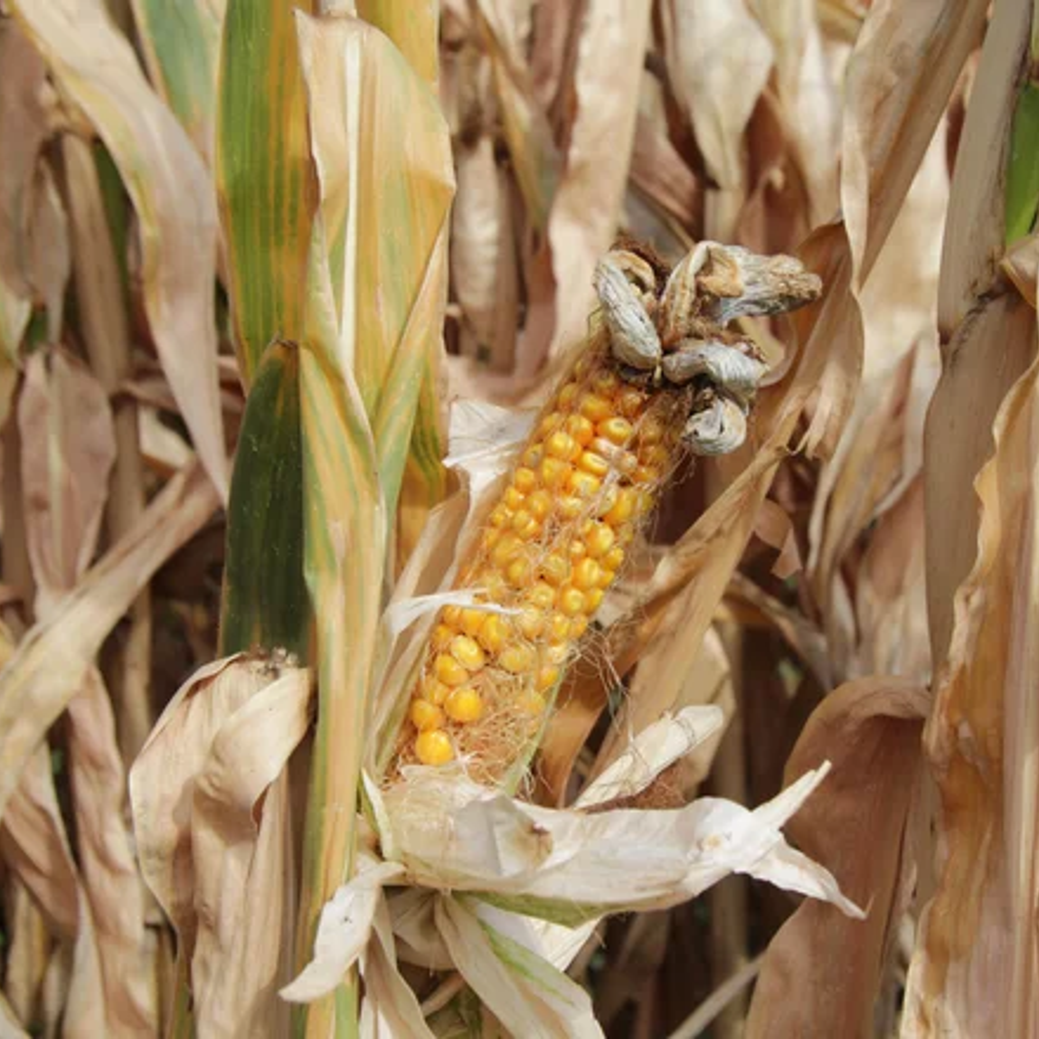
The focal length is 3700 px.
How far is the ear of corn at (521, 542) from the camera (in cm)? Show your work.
Opposite edges: (604, 358), (396, 772)
Physical size ≈ 15.1 cm
Size in the image = √((604 - 396)² + (772 - 358)²) = 463 px
Depth = focal length · physical size / size in the image = 3700 · 15.1 / 463 = 120.7 cm
